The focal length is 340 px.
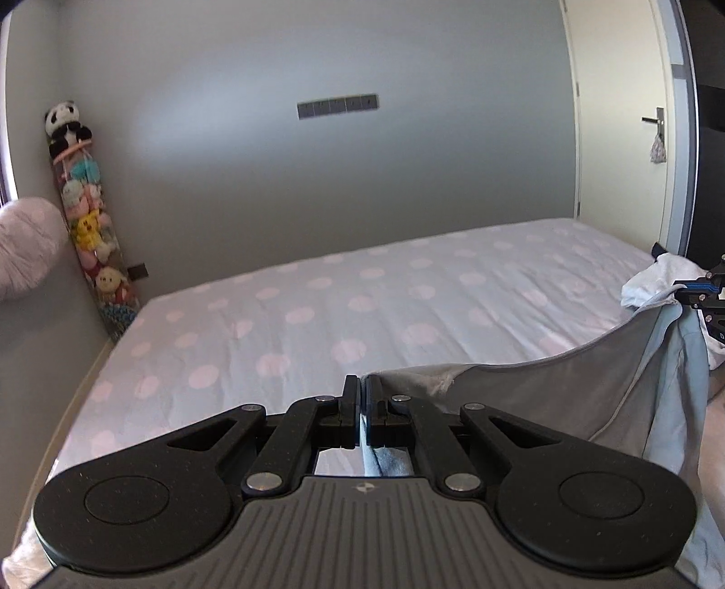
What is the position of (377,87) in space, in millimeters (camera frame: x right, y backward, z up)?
(67, -1535, 1150)

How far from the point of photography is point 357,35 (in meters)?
1.379

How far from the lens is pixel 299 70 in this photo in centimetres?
141.9

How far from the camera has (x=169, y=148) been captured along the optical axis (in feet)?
4.686

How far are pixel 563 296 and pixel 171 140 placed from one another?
185.1cm

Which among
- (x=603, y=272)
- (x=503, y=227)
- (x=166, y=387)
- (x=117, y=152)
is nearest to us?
(x=166, y=387)

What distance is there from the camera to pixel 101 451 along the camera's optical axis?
1.439 ft

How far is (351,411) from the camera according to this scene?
0.107 m

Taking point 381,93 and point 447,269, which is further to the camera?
point 381,93

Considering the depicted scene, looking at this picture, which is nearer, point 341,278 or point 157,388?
point 157,388

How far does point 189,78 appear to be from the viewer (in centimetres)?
129.0

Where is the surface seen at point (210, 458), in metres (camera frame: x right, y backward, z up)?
(-0.035, -0.064, -0.035)

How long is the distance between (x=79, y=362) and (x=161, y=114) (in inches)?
53.48

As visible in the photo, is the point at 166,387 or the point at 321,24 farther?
the point at 321,24

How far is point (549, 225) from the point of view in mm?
1159

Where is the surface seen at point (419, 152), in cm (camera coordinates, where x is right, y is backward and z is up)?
(30.0, -172.9, 83.8)

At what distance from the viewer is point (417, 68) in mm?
1515

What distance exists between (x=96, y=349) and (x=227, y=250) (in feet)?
3.195

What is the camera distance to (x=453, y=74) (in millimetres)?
1558

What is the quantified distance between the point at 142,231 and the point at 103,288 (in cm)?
39.3

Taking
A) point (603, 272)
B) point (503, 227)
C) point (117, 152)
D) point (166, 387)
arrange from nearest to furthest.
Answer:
point (166, 387) < point (603, 272) < point (503, 227) < point (117, 152)

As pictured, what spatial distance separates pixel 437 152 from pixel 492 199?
0.471m

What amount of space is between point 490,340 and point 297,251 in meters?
1.405
